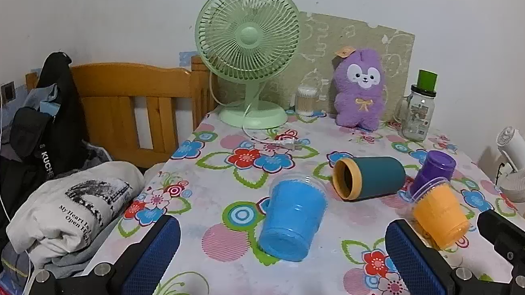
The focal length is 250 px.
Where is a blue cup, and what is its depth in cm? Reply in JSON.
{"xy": [293, 218], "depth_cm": 24.0}
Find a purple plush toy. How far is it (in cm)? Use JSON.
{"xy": [359, 93], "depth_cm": 58.8}
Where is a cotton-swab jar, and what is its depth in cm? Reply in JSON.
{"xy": [305, 101], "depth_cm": 66.1}
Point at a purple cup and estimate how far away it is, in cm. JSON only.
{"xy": [436, 169], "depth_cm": 31.9}
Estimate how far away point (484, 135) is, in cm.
71.8
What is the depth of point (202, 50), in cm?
45.9
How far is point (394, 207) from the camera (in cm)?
34.2
